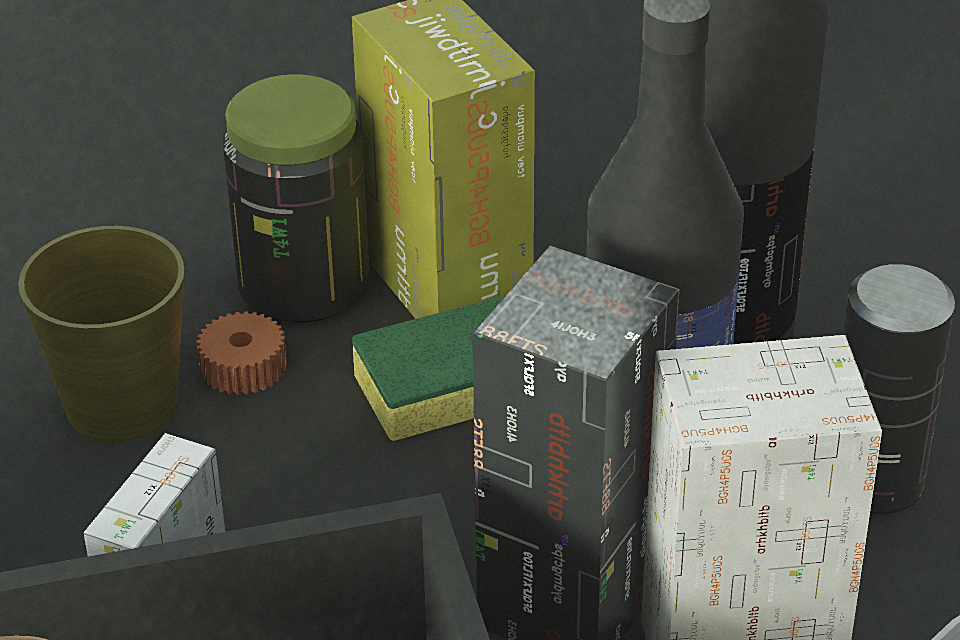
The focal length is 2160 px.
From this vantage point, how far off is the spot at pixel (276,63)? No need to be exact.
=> About 149 cm.
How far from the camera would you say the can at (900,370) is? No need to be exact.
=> About 108 cm.
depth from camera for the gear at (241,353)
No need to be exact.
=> About 123 cm.
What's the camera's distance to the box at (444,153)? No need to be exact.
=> About 117 cm.
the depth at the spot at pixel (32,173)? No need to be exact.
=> About 140 cm.
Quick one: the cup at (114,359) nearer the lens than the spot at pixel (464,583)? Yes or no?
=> No.
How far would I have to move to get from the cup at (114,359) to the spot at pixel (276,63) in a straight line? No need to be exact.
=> About 40 cm.
